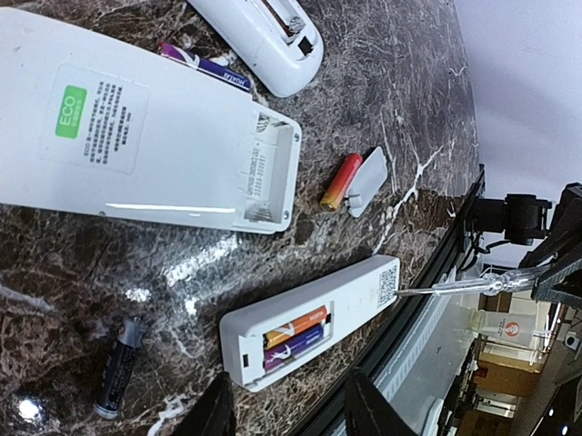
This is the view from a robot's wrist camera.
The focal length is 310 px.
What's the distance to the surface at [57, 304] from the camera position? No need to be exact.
0.08 m.
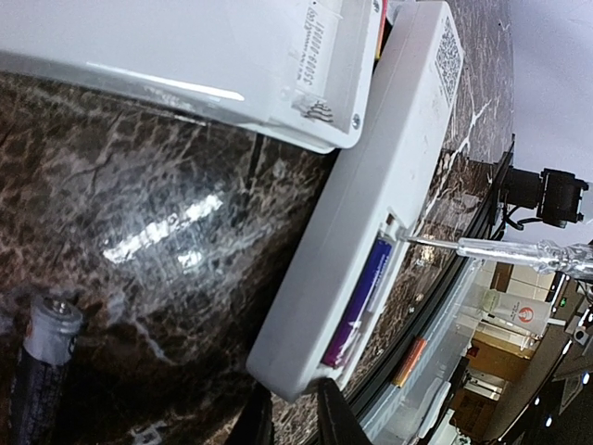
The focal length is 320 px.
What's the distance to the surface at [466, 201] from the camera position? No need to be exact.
0.26 m.
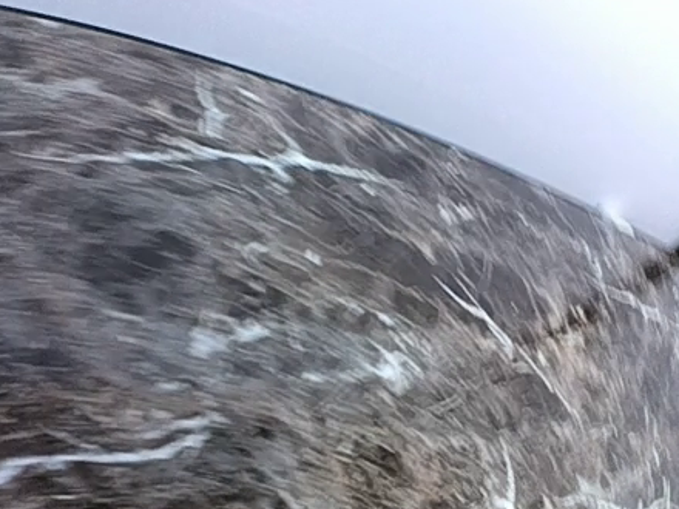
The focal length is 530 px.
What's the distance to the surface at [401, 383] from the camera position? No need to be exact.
0.31 m.
